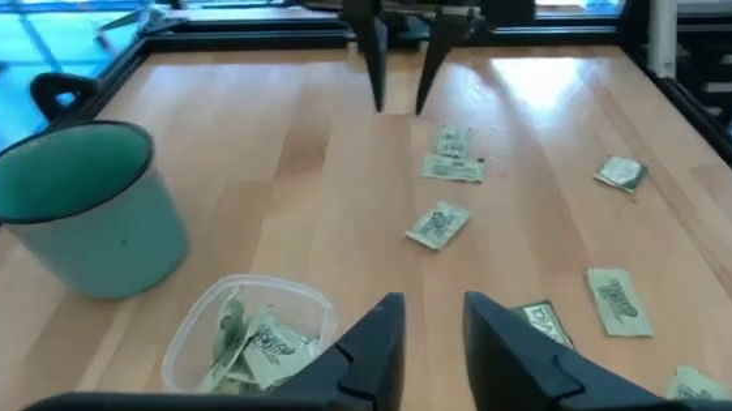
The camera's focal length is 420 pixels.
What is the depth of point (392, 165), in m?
0.437
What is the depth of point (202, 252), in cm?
35.7
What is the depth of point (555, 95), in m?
0.534
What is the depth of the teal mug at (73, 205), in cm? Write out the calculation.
Physical size ≈ 13.1 cm
Edges: (46, 132), (109, 298)
Size in the image = sqrt((109 - 46)^2 + (298 - 132)^2) = 178 px
Distance from the camera = focal length * physical size / size in the image = 420 * 13.1 / 178 = 30.9 cm
